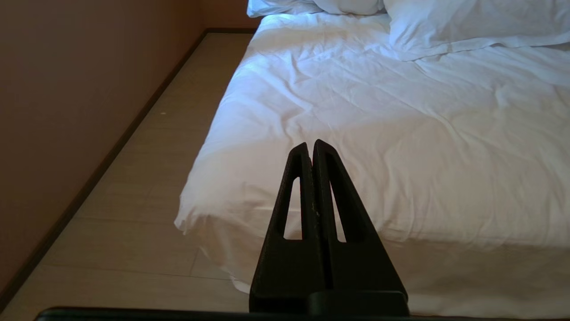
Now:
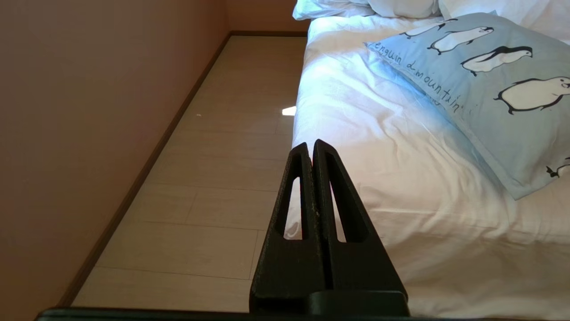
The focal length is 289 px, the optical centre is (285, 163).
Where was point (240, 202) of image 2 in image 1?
hidden
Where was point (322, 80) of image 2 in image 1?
[245, 78]
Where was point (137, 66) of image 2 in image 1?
[90, 65]
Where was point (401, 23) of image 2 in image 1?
[346, 20]
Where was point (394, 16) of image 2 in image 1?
[341, 13]
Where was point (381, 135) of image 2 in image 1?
[280, 133]
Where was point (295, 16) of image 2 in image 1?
[248, 13]
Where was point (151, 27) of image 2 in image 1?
[106, 25]
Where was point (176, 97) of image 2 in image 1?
[139, 95]
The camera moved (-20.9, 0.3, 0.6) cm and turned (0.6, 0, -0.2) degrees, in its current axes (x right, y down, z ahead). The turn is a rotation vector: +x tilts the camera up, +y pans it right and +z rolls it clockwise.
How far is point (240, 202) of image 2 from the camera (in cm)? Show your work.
Same point in image 1: hidden, so can't triangulate
Estimated depth ≈ 122.7 cm
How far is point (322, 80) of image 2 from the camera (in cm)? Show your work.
Same point in image 1: (245, 78)
Lens distortion: small
With the camera's turn undone = (245, 78) rotated by (-0.6, 0, 0.2) degrees = (245, 81)
Shift in x = 245 - 322 = -77 px
Pixels from centre = 245 - 285 = -40 px
Depth = (focal length * move right - pixels from centre * move ahead) / shift = (289 * (-20.9) - (-40) * 0.6) / (-77) = (-6040.1 - (-24)) / (-77) = -6016.1 / (-77) = 78.1 cm
